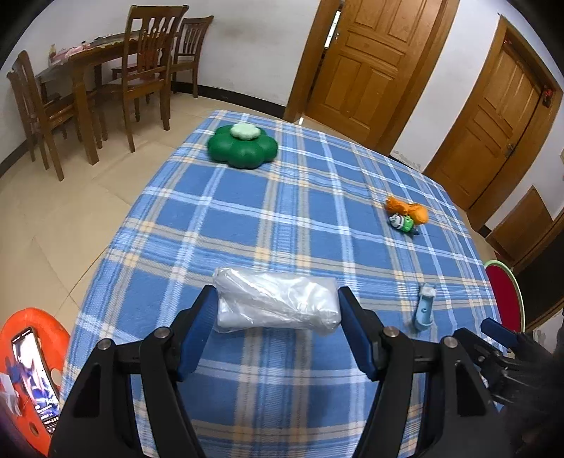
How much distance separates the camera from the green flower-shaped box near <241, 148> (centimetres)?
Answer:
25.0
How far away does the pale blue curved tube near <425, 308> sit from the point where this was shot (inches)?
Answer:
7.2
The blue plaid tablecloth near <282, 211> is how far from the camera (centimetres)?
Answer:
23.2
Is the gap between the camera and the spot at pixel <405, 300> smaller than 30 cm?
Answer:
Yes
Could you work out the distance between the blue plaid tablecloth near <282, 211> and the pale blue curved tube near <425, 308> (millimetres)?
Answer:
190
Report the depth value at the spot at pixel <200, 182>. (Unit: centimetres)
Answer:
23.2
